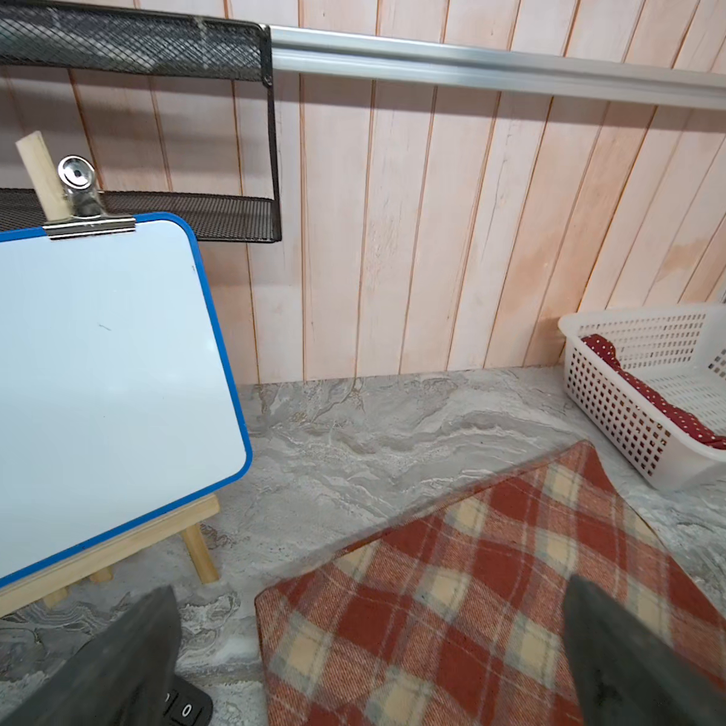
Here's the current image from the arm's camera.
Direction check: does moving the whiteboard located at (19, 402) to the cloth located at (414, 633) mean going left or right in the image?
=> Right.
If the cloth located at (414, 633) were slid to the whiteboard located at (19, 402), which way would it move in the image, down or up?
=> Up.
